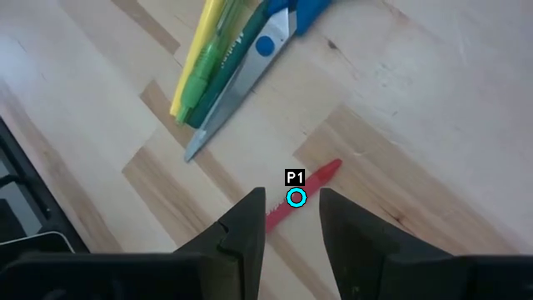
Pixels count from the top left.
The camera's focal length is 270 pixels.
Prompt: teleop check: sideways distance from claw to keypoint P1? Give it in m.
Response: right: 0.005 meters

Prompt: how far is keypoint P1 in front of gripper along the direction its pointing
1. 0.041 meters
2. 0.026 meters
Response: 2.

